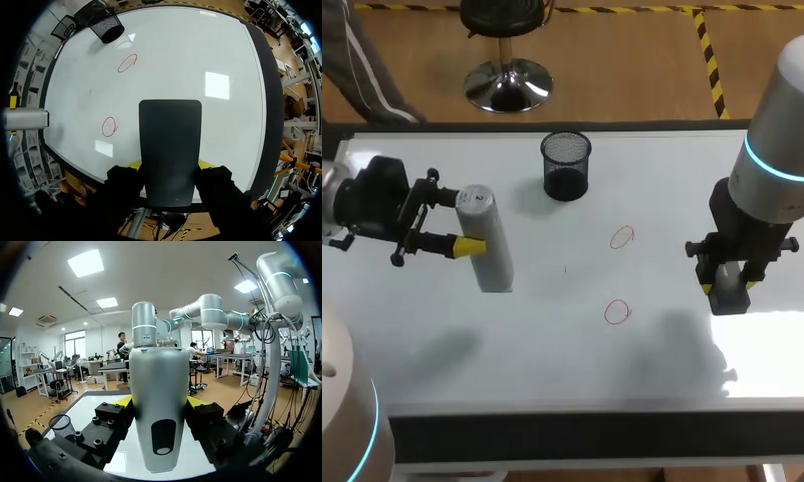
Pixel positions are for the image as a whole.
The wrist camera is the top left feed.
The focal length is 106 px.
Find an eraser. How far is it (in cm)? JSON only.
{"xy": [171, 146], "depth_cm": 8.4}
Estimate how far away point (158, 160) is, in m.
0.085
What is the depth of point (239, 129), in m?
0.187
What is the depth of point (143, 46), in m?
0.207
